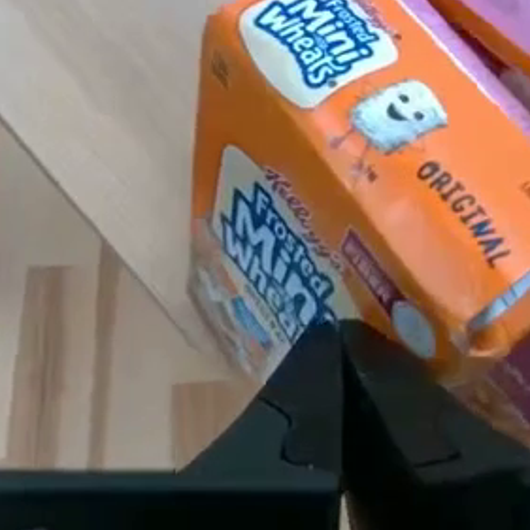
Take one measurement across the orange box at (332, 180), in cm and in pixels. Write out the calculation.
Actual size ~ 6.8 cm
Opposite edges: (203, 41), (495, 357)
Size in the image = sqrt((495 - 203)**2 + (357 - 41)**2) = 430 px
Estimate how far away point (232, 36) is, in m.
0.10
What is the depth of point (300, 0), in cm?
10.0
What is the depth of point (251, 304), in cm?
14.4
